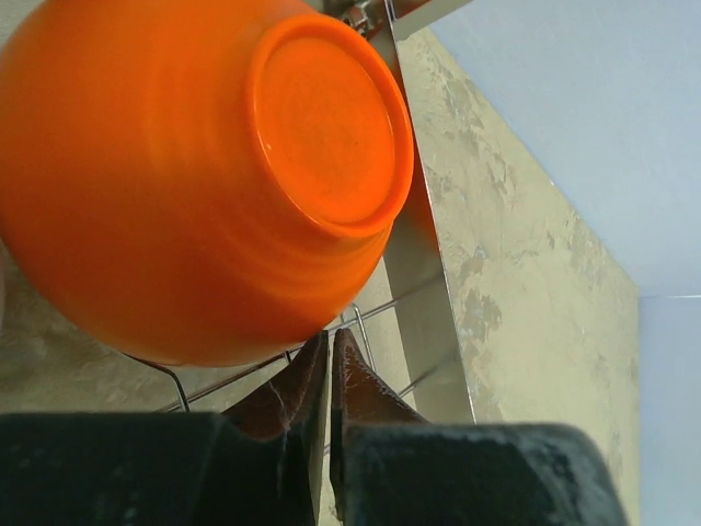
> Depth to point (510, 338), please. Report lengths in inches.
I'd estimate 14.7 inches.
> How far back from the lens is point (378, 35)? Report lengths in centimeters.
That's 15.9 centimeters.
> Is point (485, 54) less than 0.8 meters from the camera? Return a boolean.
true
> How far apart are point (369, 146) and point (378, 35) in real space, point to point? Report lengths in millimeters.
My estimate is 85 millimeters.
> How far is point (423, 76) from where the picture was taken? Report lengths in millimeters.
I'd say 308 millimeters.
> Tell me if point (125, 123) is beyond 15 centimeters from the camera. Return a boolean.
false
